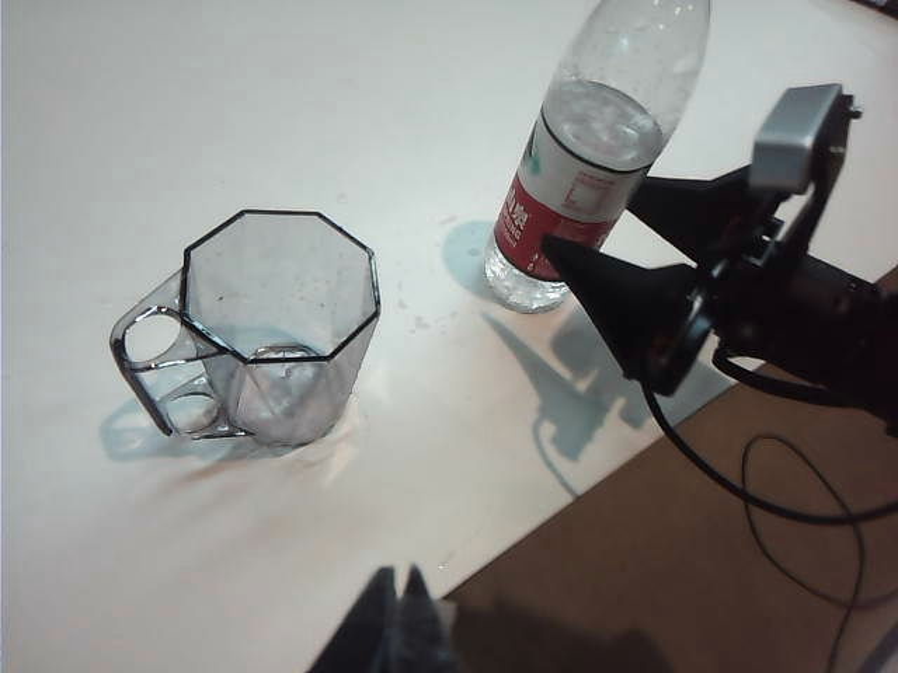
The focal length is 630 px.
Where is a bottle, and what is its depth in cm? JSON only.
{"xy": [625, 77], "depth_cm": 27.8}
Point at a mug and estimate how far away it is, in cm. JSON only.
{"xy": [272, 297], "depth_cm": 33.3}
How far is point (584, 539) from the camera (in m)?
0.339
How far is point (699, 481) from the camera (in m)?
0.374
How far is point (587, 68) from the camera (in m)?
0.284
